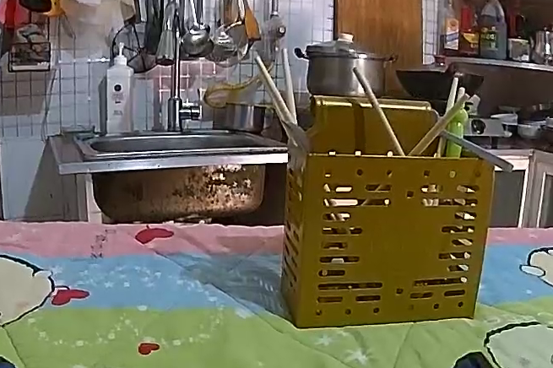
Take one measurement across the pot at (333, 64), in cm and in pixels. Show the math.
True span ≈ 24.1 cm
Edge pixels: (308, 67), (387, 69)
Apparent span = sqrt((387 - 308)^2 + (69 - 67)^2) = 79 px
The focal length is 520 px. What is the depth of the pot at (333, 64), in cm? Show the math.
Distance from the camera = focal length * true span / apparent span = 520 * 24.1 / 79 = 158.6 cm
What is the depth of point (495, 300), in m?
0.410
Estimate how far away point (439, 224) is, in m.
0.369
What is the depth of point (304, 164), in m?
0.354
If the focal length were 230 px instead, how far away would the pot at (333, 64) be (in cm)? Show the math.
Distance from the camera = focal length * true span / apparent span = 230 * 24.1 / 79 = 70.2 cm
